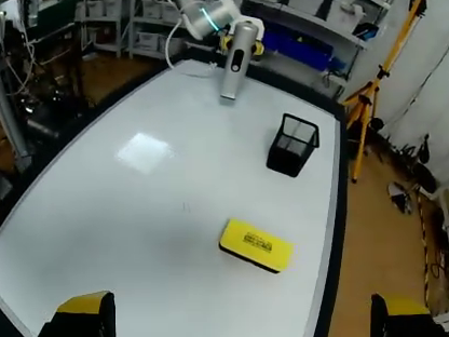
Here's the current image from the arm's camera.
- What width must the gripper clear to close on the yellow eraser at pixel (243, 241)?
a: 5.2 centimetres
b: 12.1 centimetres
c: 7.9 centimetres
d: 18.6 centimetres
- a
